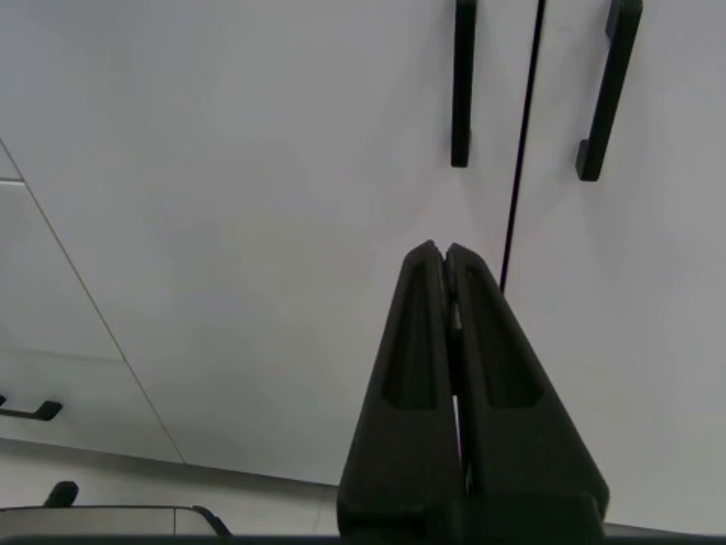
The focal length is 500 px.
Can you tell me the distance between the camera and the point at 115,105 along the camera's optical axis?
34.0cm

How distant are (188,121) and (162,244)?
12.7cm

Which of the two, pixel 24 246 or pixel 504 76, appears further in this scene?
pixel 24 246

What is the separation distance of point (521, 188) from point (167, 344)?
39.2 cm

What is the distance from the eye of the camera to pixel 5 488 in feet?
2.66

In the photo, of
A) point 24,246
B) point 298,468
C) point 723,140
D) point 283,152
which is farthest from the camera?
point 298,468

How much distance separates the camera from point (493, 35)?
262mm

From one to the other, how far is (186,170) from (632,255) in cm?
32.9

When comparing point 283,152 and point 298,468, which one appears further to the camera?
point 298,468

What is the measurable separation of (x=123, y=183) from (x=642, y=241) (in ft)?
1.26

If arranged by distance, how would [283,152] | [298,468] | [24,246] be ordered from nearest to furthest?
[283,152], [24,246], [298,468]

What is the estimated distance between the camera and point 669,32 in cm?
23.9

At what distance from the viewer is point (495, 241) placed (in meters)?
0.36

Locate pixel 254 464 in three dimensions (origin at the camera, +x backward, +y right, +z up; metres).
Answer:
(-0.680, -0.146, -0.262)

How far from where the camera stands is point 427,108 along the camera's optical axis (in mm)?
299

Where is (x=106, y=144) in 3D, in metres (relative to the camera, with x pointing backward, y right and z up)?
(-0.365, -0.182, 0.091)

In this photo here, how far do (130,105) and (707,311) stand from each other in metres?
0.45

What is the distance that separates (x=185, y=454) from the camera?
69.5cm

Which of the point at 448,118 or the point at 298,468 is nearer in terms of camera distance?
the point at 448,118

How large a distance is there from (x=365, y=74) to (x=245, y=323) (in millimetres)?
274

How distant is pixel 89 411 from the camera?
2.169ft

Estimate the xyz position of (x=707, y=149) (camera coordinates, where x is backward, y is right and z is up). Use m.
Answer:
(-0.274, 0.207, 0.075)

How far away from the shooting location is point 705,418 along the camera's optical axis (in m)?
0.44
